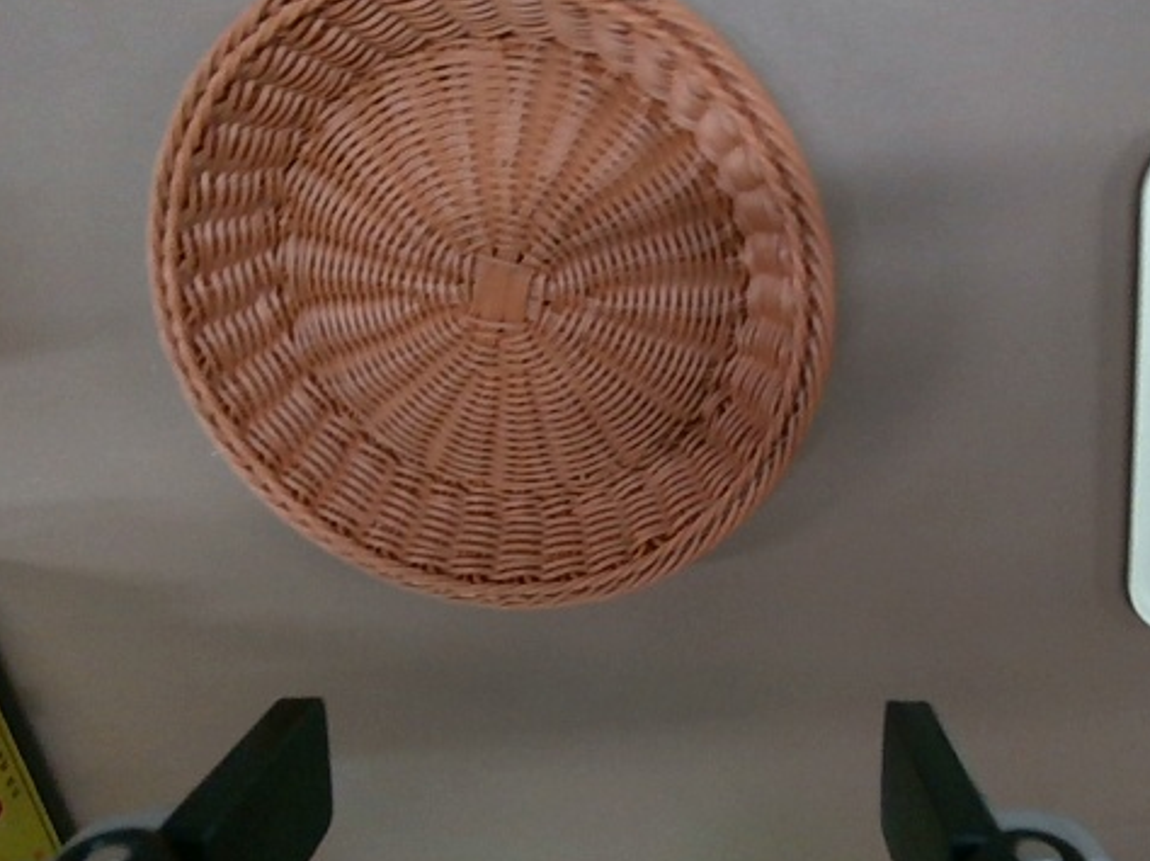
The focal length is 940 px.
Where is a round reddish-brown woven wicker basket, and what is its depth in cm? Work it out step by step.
Position in the image: (491, 241)
Endpoints: (154, 268), (830, 268)
Apparent size = 830 − 154 = 676 px
Physical size ≈ 28.6 cm
Depth = focal length × physical size ÷ apparent size = 940 × 28.6 ÷ 676 = 39.8 cm
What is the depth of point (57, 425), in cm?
49.3
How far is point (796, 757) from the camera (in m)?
0.547
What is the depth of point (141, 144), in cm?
43.6
